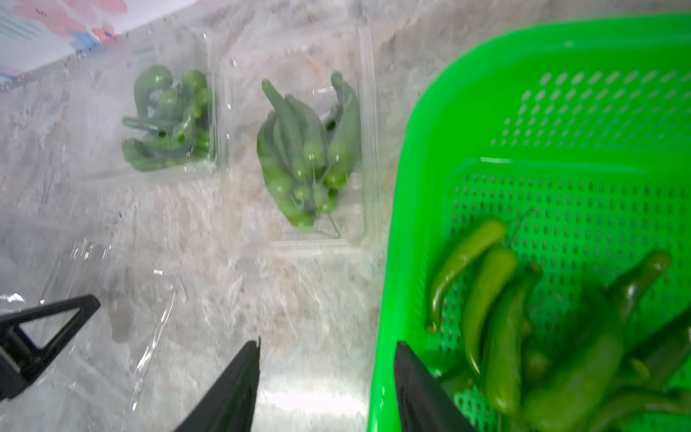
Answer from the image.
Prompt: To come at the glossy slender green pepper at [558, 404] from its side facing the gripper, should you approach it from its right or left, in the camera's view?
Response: left

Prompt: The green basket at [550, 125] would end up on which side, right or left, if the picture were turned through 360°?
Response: right

